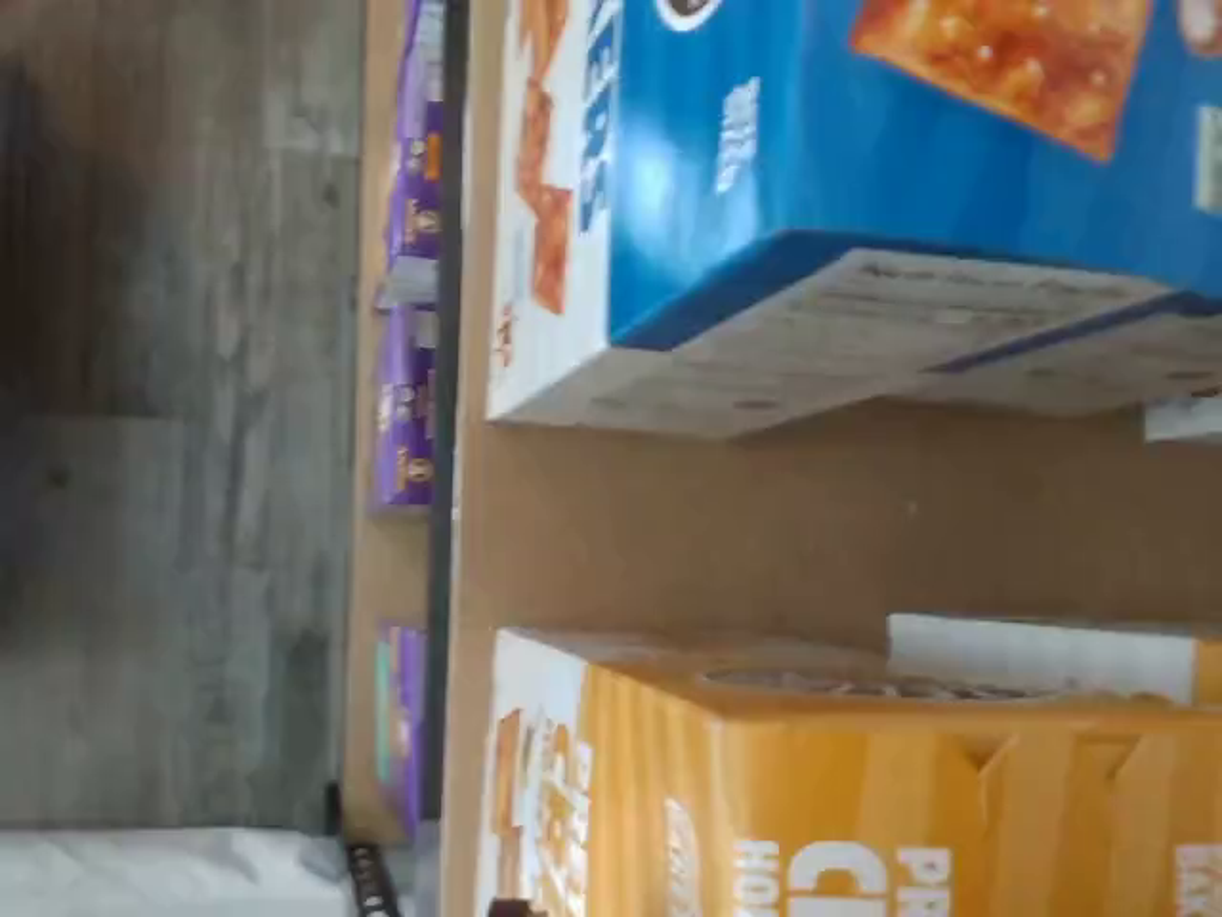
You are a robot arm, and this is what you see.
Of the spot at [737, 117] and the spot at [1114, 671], the spot at [737, 117] is higher.
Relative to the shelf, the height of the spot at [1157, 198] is 22cm.
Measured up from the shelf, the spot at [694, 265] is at 18cm.
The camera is 33cm above the shelf.
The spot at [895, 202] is 21cm above the shelf.
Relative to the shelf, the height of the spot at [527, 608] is 0cm.
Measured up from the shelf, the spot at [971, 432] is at 0cm.
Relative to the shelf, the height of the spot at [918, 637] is 2cm.
